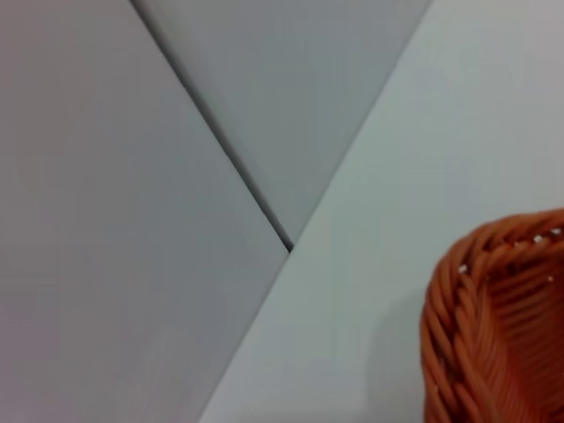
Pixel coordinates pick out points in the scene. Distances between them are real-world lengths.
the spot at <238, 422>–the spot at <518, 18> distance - 28 centimetres
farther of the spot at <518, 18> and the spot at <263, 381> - the spot at <518, 18>
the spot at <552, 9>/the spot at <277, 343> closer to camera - the spot at <277, 343>
